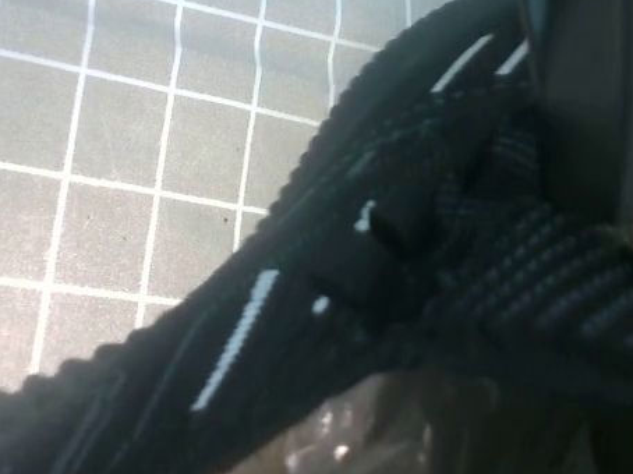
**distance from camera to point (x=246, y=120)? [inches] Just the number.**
15.8

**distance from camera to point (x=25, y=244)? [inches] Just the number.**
14.0

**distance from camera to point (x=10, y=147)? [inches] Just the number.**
14.2

